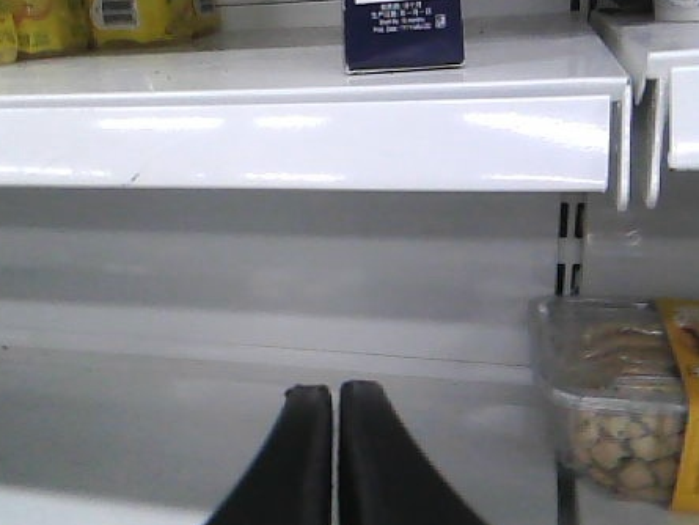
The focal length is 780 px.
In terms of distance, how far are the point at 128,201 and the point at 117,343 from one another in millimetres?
146

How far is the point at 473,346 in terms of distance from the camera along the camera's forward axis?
65.0 cm

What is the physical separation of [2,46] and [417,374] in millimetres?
414

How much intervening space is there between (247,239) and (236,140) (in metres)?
0.411

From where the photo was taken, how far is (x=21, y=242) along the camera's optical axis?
0.729m

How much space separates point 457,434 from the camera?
0.592m

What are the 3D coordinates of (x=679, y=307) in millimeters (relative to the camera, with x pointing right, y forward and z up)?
(234, 562, -32)

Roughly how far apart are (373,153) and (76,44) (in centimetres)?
29.9

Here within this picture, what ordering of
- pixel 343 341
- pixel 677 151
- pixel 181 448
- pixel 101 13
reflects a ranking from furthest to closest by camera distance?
pixel 343 341
pixel 181 448
pixel 101 13
pixel 677 151

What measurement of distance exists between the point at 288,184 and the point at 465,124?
0.196 ft

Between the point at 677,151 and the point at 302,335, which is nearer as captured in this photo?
the point at 677,151

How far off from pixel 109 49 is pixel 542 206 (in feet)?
1.084

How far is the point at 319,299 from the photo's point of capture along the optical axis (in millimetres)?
668

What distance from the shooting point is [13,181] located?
0.279 meters

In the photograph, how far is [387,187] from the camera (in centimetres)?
24.7

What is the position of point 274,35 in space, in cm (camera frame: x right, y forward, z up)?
(-5.0, 51.8, 15.2)

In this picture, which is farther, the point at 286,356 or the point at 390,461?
the point at 286,356

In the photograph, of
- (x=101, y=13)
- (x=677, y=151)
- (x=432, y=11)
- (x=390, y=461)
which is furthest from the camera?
(x=101, y=13)

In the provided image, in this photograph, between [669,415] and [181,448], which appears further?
[181,448]

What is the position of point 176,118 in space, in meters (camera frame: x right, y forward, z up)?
(-0.058, 0.261, 0.049)

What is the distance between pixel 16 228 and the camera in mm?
724

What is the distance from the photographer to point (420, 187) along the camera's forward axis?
24.3cm

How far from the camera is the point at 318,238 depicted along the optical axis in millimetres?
648
